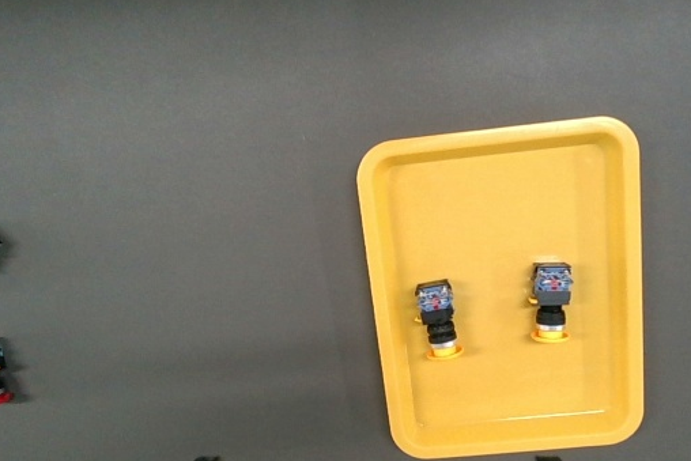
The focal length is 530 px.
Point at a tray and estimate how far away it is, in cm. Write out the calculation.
Position in the image: (468, 207)
Opposite edges: (494, 130), (529, 450)
Size in the image = sqrt((529 - 494)**2 + (450 - 130)**2) = 322 px
Physical size ~ 33.2 cm
Distance from the camera = focal length * physical size / size in the image = 530 * 33.2 / 322 = 54.6 cm
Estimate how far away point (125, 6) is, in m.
0.505
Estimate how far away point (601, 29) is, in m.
0.486
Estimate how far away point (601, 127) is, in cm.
48.2
